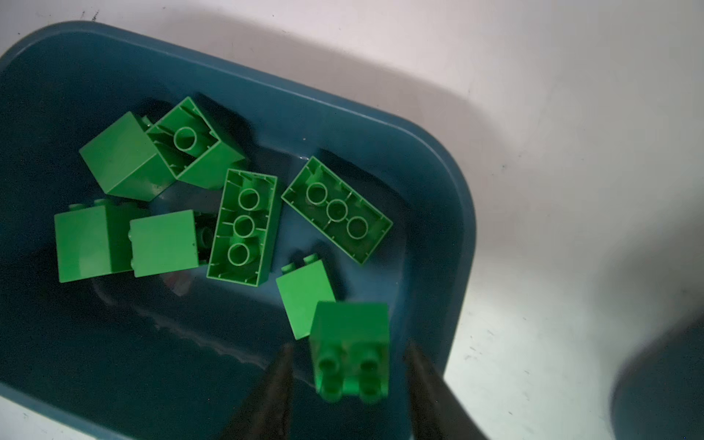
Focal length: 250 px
To stack the small green brick at (304, 285) on top of the small green lego at (94, 249), which way across the picture must the small green brick at (304, 285) be moved, right or left?
left
To put a marker next to the small green lego at (94, 249) on the side nearest the small green brick at (304, 285), should it go on the right or left of the small green lego at (94, 249) in the photo?
right
